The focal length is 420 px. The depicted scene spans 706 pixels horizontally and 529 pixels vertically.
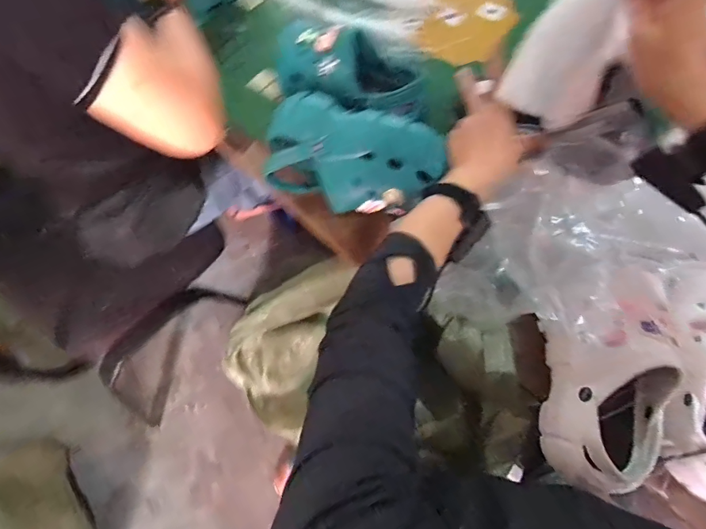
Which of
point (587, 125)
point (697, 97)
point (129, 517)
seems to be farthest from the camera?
point (129, 517)

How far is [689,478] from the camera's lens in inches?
17.40

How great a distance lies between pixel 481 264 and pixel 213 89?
42.6 centimetres

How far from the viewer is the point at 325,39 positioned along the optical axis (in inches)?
23.78

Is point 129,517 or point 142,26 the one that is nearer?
point 142,26

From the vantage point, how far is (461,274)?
54.3 centimetres

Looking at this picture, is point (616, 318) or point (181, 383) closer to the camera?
point (616, 318)

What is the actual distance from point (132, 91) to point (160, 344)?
2.639ft

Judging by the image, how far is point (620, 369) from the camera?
17.08 inches

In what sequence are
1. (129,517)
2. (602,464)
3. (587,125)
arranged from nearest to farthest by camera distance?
(602,464) < (587,125) < (129,517)

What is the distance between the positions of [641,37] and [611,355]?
30.3cm

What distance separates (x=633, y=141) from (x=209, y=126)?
1.677 ft

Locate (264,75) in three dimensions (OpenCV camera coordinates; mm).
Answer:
(-147, -312, 693)

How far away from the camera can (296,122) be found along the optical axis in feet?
1.824

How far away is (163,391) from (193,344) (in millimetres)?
140

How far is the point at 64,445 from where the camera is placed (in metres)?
1.015

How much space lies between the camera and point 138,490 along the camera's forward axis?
3.319 ft

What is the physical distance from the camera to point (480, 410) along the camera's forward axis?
25.17 inches

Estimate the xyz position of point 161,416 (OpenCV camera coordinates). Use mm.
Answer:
(-498, 394, 1092)

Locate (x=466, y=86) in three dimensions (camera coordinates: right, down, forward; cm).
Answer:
(13.8, -21.7, 50.9)

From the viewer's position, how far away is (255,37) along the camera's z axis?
0.789 meters

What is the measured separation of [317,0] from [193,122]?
0.414 m

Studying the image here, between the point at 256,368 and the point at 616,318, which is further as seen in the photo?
the point at 256,368
